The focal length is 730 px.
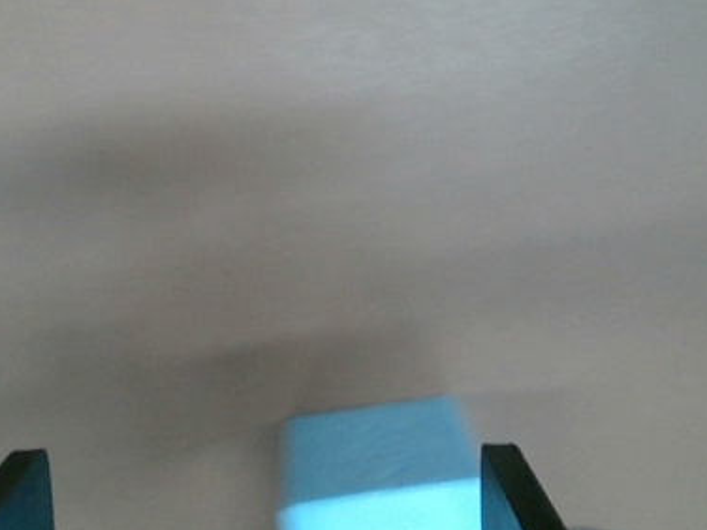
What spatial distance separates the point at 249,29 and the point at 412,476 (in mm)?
151

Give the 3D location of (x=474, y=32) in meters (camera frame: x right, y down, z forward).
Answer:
(0.040, -0.078, 0.239)

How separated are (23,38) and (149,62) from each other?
43 mm

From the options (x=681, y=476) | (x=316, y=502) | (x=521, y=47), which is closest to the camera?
(x=316, y=502)

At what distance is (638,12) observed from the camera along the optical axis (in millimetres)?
241

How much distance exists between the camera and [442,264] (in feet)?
0.846

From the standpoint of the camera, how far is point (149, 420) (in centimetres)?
26.5

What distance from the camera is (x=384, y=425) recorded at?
0.258 meters

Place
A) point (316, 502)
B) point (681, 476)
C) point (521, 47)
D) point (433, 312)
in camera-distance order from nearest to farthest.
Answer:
point (316, 502), point (521, 47), point (433, 312), point (681, 476)

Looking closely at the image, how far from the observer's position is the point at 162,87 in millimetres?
236

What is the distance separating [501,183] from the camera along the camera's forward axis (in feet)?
0.827

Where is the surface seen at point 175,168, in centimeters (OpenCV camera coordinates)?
(-6.1, -3.3, 24.3)

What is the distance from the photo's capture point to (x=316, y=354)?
26.3cm

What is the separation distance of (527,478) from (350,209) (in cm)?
13.1

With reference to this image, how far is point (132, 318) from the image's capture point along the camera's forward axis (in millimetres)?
255

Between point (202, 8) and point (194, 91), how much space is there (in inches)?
1.08

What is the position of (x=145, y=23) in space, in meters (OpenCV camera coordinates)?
(-0.069, -0.080, 0.231)

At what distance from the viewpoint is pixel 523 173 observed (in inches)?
9.92

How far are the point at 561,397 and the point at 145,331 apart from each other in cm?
15.1

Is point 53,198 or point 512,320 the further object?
point 512,320

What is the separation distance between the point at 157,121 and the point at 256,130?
34 mm

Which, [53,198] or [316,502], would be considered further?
[53,198]
